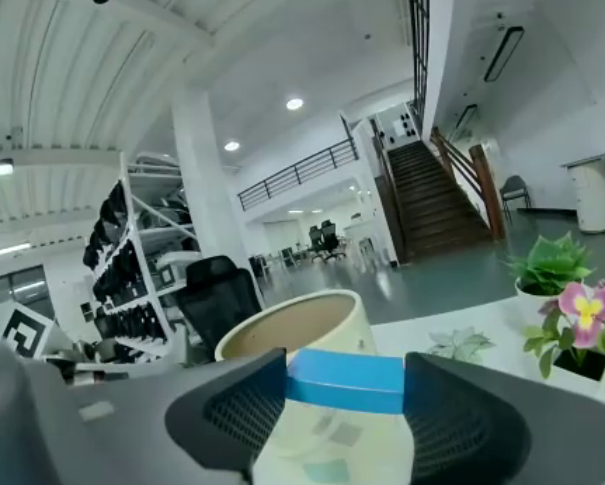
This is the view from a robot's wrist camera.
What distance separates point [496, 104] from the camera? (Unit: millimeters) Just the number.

2148

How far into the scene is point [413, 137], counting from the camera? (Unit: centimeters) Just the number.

495.6

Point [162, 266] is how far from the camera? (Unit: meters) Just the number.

1.493

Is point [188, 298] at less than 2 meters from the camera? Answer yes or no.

yes

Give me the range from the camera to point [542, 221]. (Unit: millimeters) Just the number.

1746

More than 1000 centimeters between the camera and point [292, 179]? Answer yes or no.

no

